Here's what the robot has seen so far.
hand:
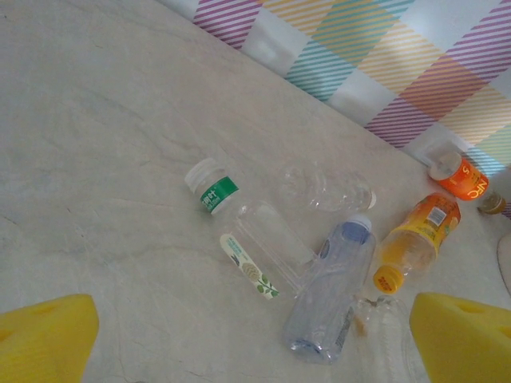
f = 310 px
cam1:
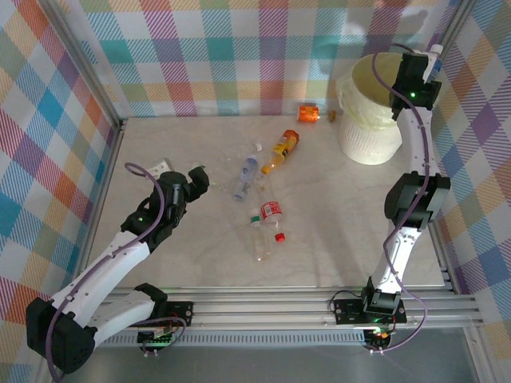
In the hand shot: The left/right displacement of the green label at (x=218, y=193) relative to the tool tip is 0.03 meters to the left.
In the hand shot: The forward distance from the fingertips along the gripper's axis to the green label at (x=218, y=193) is 0.21 meters.
